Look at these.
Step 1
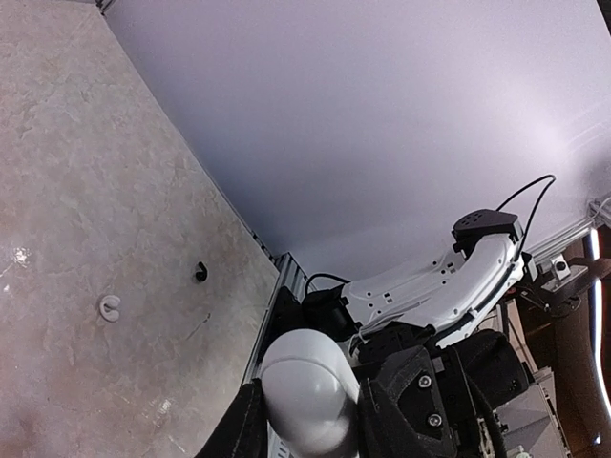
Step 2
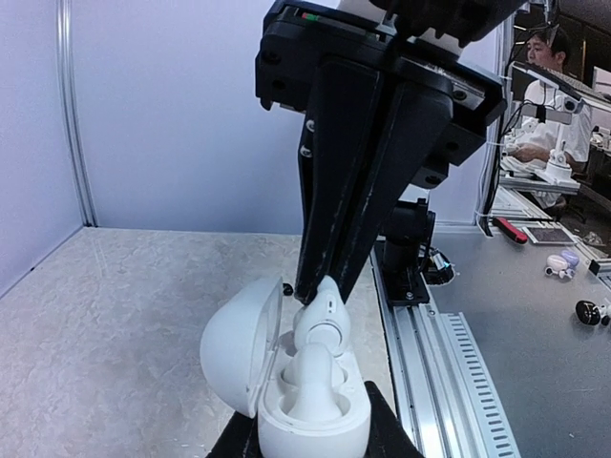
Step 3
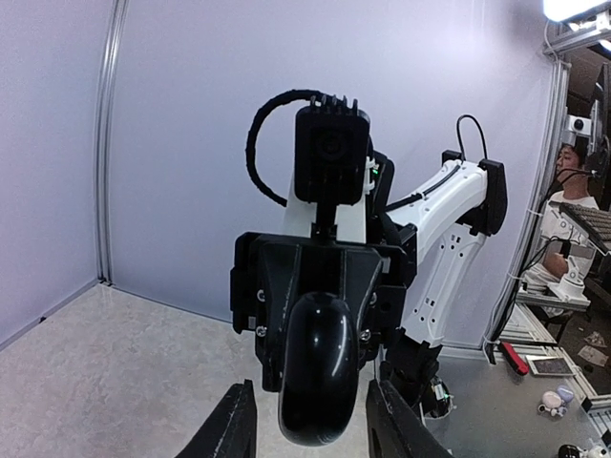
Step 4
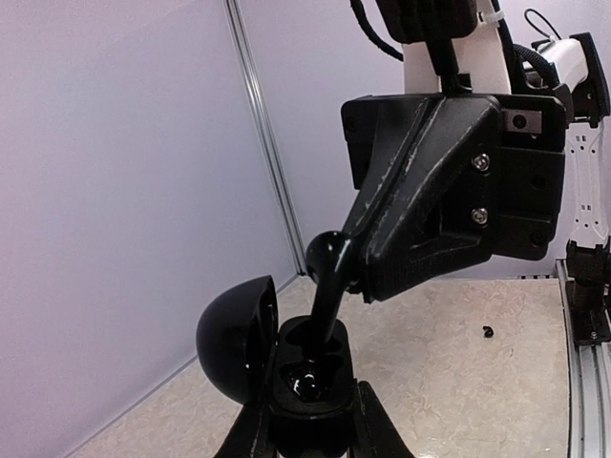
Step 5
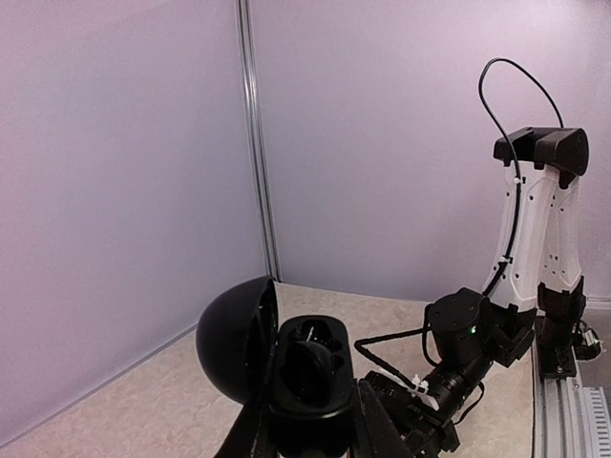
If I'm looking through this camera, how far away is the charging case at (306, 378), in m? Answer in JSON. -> {"answer_m": 0.078}
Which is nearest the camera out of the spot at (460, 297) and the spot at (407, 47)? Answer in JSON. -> {"answer": "spot at (460, 297)"}
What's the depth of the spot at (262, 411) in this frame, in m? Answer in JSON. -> {"answer_m": 0.069}
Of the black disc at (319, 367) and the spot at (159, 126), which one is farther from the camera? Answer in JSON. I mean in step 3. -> {"answer": "spot at (159, 126)"}
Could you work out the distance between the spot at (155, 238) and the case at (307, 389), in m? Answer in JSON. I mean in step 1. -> {"answer_m": 0.405}
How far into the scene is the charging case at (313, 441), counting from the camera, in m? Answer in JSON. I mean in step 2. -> {"answer_m": 0.052}
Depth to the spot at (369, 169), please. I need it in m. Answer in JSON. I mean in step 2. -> {"answer_m": 0.101}
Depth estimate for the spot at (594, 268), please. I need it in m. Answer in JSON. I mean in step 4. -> {"answer_m": 0.398}
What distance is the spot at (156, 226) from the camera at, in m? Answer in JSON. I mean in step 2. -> {"answer_m": 0.818}
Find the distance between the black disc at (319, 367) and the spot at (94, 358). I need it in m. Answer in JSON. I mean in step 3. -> {"answer_m": 0.625}
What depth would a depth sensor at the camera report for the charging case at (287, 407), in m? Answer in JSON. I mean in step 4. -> {"answer_m": 0.068}
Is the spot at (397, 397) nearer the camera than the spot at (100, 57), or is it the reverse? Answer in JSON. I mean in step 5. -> {"answer": "spot at (397, 397)"}
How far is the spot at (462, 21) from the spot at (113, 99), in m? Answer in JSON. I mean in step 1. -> {"answer_m": 0.632}
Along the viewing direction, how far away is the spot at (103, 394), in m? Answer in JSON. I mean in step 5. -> {"answer_m": 0.500}
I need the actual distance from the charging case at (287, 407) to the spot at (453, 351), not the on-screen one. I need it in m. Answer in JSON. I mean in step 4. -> {"answer_m": 0.531}
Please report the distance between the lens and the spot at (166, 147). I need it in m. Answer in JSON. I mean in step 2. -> {"answer_m": 0.727}
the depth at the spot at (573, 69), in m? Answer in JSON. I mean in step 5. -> {"answer_m": 0.508}
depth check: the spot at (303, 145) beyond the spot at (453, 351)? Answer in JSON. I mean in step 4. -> {"answer": true}
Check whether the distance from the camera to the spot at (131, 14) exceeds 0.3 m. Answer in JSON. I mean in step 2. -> {"answer": true}
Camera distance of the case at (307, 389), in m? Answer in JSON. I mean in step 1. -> {"answer_m": 0.082}
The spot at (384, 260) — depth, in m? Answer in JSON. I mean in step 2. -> {"answer_m": 0.570}
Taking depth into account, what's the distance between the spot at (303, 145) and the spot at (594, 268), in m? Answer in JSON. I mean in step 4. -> {"answer_m": 0.763}
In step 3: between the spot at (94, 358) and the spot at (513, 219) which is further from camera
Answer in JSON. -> {"answer": "spot at (513, 219)"}
